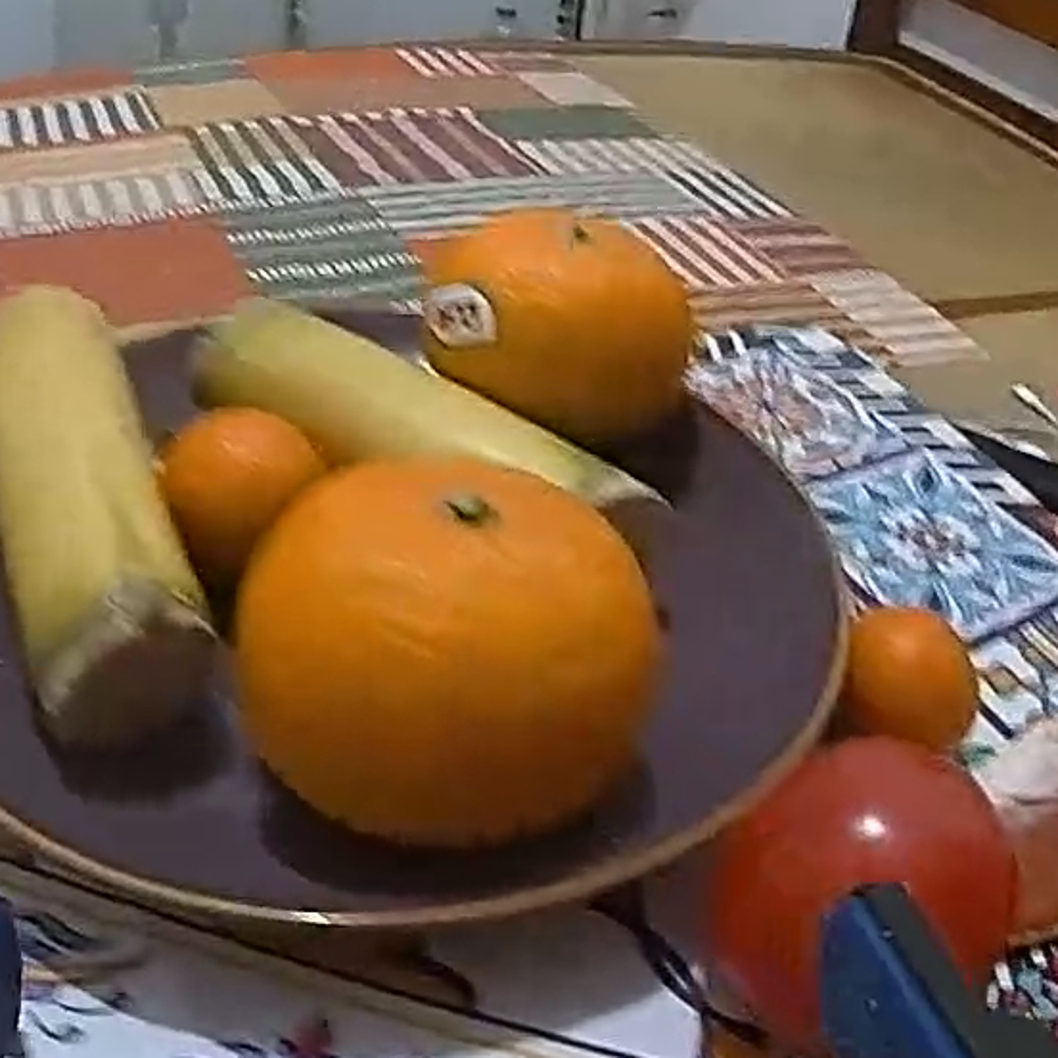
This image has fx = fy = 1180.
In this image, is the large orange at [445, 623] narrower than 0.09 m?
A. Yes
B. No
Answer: A
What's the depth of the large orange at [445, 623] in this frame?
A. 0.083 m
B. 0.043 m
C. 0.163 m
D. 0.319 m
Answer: C
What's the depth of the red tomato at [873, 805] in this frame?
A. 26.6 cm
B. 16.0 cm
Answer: B
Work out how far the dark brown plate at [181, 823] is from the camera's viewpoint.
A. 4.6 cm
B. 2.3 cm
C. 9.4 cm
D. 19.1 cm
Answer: D
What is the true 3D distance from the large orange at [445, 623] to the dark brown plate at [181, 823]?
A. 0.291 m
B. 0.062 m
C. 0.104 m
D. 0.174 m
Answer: B
